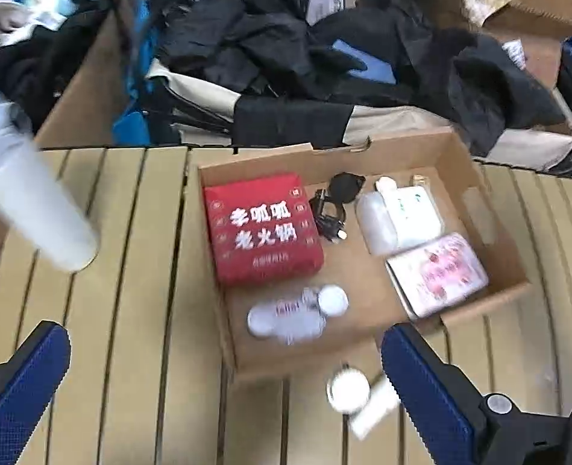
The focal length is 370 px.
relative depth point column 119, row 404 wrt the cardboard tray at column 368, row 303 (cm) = -6.9
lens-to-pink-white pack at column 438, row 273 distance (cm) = 37.3
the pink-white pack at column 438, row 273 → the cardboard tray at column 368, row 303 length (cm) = 8.3
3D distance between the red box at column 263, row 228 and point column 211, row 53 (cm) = 28.0
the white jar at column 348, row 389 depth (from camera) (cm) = 31.7
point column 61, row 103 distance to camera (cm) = 46.0
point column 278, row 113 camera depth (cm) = 49.1
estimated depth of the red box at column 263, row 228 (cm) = 36.5
